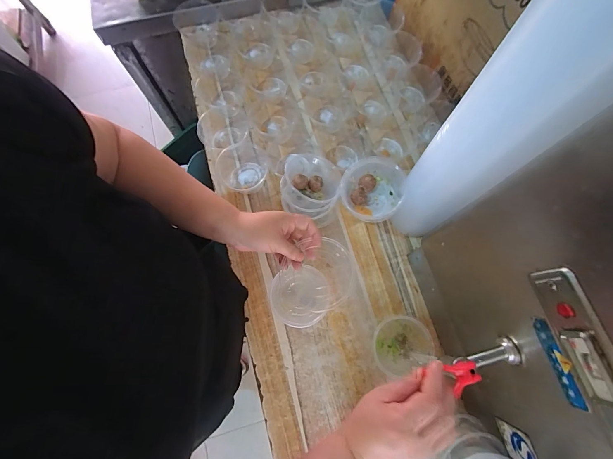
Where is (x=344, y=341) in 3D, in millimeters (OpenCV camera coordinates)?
(74, 218, 579)

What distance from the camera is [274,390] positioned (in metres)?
0.550

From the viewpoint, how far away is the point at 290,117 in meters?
0.718

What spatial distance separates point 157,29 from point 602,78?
2.959 ft

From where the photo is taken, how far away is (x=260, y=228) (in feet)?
1.404

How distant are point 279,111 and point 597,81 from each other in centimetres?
59.9

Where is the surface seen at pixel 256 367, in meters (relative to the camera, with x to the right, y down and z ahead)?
(-0.094, 0.261, 0.562)

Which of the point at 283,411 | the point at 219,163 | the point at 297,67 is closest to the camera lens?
the point at 283,411

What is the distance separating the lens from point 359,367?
56.2cm

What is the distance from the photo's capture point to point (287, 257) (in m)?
0.459

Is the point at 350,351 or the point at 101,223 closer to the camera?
the point at 101,223

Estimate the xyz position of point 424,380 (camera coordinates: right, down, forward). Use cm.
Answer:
(12.0, 15.5, 30.6)

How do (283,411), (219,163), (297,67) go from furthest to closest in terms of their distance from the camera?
(297,67) > (219,163) > (283,411)

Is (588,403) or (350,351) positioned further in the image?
(350,351)

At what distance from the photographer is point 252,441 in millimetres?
1159

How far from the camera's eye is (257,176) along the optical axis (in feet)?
2.213

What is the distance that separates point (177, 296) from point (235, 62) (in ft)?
2.024

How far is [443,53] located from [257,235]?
0.594 m

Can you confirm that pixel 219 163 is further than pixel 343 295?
Yes

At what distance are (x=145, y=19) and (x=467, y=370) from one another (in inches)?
38.67

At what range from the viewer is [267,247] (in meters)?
0.428

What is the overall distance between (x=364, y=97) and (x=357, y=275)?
1.463 ft

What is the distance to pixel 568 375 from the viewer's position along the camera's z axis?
0.944 feet
